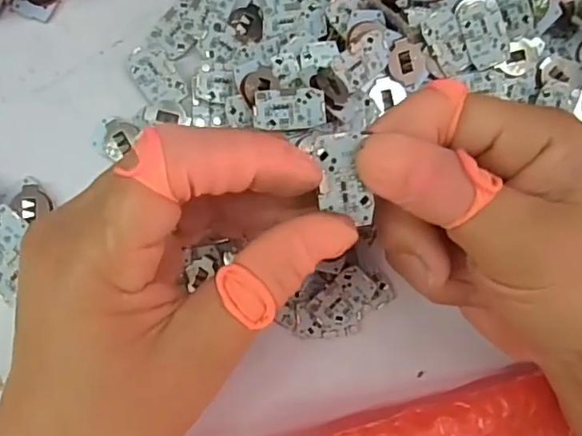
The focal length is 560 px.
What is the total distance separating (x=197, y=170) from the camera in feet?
0.473

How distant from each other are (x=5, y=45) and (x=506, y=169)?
21.4cm

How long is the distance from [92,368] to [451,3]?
0.227 m

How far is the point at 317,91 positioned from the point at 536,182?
0.317ft

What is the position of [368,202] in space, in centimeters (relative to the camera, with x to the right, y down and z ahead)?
(2.4, -0.5, 18.0)

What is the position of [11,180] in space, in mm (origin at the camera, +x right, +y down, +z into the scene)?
(-121, -16, 234)

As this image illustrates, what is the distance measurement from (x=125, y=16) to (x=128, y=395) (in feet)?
0.587

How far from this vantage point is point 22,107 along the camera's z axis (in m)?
0.240

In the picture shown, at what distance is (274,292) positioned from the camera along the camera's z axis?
16.4cm

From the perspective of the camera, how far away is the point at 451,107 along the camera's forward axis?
18.4 cm

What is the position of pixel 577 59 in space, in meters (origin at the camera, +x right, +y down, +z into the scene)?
(0.139, -0.078, 0.286)

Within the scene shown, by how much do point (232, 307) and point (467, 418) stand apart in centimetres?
12.2

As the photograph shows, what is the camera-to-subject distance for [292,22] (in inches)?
10.36

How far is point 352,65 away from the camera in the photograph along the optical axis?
0.252 meters

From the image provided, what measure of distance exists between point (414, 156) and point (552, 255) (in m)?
0.054

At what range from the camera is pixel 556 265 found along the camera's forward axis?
181 millimetres

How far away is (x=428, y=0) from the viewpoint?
0.894 feet

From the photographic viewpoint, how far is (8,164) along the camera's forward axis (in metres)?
0.234
